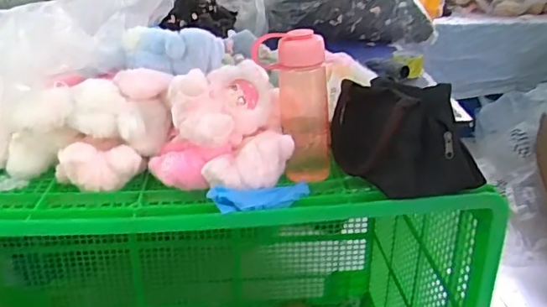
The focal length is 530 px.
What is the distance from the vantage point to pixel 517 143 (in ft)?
7.094

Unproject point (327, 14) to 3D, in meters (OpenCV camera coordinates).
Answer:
(0.193, -0.495, 1.905)

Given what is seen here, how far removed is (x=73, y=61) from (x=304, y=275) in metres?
0.908

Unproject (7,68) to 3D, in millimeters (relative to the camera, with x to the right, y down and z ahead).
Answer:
(-370, -119, 744)

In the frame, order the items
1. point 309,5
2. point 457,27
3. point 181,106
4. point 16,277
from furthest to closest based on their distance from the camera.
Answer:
point 457,27 > point 309,5 > point 16,277 > point 181,106

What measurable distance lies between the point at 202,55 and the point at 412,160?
0.363m

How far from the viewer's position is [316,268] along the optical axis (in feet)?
4.844

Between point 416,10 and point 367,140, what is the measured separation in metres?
1.295

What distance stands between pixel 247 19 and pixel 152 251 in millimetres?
938

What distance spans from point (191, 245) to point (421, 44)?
1150mm

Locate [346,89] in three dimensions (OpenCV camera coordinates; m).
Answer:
(0.117, -0.102, 0.850)

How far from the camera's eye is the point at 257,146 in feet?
2.418

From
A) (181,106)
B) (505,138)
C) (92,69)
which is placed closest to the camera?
(181,106)

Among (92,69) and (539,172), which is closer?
(92,69)

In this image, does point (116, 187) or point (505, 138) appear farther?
point (505, 138)

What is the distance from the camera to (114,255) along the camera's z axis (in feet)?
4.560

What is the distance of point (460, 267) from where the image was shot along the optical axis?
88.7 cm

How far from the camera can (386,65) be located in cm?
147.0

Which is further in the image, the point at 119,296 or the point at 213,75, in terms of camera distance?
the point at 119,296

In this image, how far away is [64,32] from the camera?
800 millimetres

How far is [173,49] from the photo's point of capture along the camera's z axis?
835 mm

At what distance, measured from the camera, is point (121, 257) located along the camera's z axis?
1392mm

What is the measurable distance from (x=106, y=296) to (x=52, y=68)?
821mm
